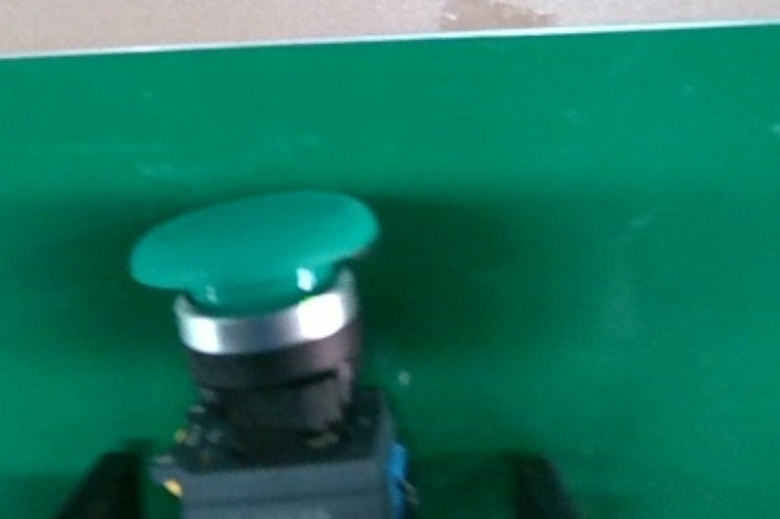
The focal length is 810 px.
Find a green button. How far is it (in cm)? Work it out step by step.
Location: (253, 255)
Endpoints: (135, 279), (376, 231)
Span in the image = √((376 - 135)² + (279 - 231)²) = 246 px
Real span ≈ 3.9 cm
Depth = focal length · real span / span in the image = 810 · 3.9 / 246 = 12.8 cm
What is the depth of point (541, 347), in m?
0.143
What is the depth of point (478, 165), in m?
0.140
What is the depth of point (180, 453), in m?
0.126
